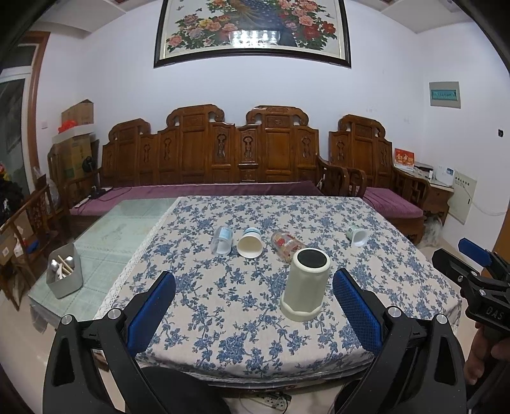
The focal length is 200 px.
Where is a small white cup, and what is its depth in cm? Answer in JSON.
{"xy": [358, 235], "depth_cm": 56.9}
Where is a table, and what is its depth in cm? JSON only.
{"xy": [204, 318], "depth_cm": 35.1}
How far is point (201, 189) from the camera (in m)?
1.44
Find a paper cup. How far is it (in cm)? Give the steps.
Position in the image: (250, 246)
Endpoints: (239, 239), (263, 247)
Apparent size = sqrt((263 - 239)^2 + (247 - 239)^2) = 25 px
Physical size ≈ 6.9 cm
Distance from the camera = focal length * physical size / apparent size = 200 * 6.9 / 25 = 55.2 cm
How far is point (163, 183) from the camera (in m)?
1.61
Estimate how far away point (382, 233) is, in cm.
64.6
